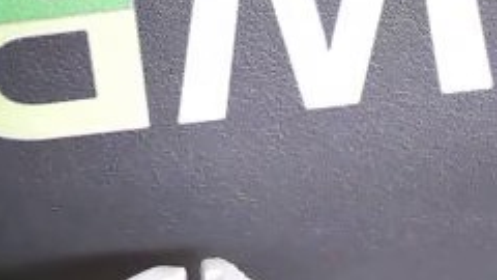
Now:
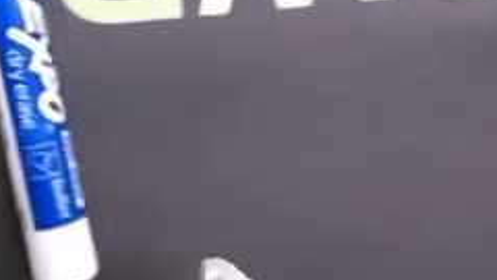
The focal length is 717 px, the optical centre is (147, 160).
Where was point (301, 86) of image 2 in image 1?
[344, 221]
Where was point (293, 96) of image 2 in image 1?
[330, 236]
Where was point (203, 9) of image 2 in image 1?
[184, 114]
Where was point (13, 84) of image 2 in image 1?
out of view
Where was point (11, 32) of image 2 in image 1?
out of view
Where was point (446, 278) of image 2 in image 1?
out of view
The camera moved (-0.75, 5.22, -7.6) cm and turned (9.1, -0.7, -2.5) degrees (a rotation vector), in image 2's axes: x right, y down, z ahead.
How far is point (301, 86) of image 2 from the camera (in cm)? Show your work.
Same point in image 1: (344, 221)
Lens distortion: small
Corrected for the turn = (344, 221) rotated by (-9.1, 0.7, 2.5) degrees = (354, 348)
Parallax in y = 348 - 86 = 262 px
Pixels from centre = 348 - 160 = 188 px
Depth = (focal length * move down - pixels from centre * move ahead) / parallax = (717 * 5.22 - 188 * (-7.6)) / 262 = (3742.74 - (-1428.8)) / 262 = 5171.54 / 262 = 19.7 cm
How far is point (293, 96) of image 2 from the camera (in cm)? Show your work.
Same point in image 1: (330, 236)
Lens distortion: small
Corrected for the turn = (330, 236) rotated by (-9.1, 0.7, 2.5) degrees = (339, 363)
Parallax in y = 363 - 96 = 267 px
Pixels from centre = 363 - 160 = 203 px
Depth = (focal length * move down - pixels from centre * move ahead) / parallax = (717 * 5.22 - 203 * (-7.6)) / 267 = (3742.74 - (-1542.8)) / 267 = 5285.54 / 267 = 19.8 cm
